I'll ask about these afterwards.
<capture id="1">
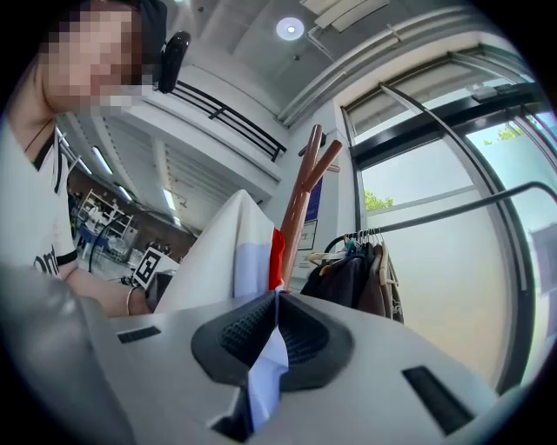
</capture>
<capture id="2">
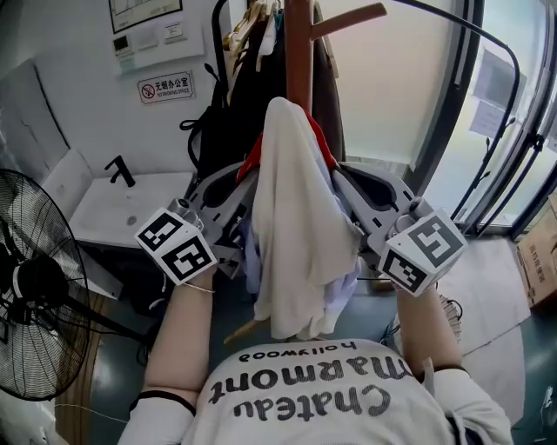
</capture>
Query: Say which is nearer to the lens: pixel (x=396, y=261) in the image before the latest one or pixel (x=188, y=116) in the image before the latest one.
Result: Pixel (x=396, y=261) in the image before the latest one.
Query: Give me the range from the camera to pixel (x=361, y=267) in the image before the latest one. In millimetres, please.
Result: 289 mm.
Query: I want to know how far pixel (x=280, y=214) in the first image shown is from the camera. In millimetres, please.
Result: 1323 mm.
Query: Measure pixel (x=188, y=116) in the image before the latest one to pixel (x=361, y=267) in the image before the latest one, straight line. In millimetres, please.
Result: 2217 mm.
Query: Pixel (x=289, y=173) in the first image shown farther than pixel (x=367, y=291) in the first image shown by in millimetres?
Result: 1431 mm.
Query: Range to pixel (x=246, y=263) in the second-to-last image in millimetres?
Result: 128 mm.
